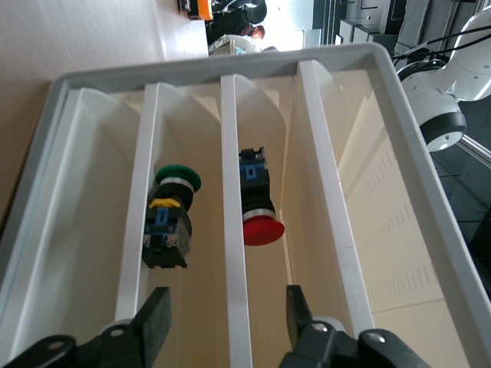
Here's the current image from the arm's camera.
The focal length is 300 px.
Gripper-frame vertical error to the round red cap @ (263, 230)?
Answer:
Go 2.6 centimetres up.
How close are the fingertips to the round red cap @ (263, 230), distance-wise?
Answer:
It measures 6.7 centimetres.
